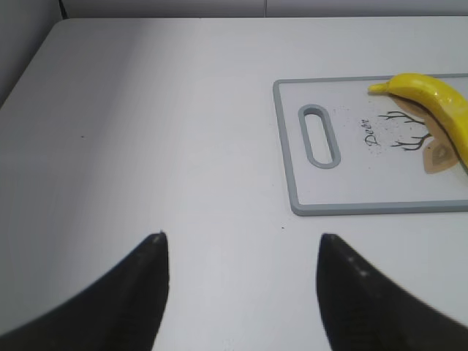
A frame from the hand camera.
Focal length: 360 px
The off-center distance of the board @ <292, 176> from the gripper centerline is 6.3 cm right.
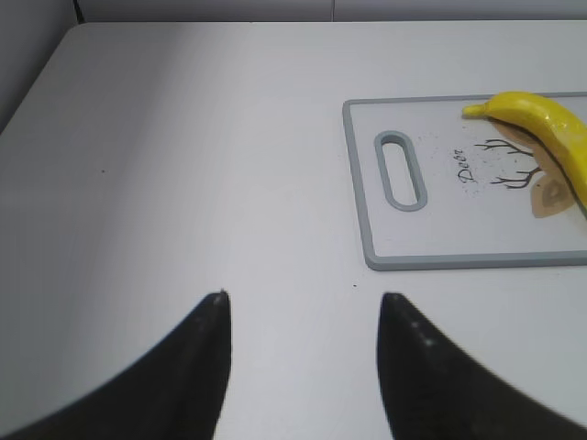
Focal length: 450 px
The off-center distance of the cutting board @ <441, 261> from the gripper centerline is 12.2 cm right.
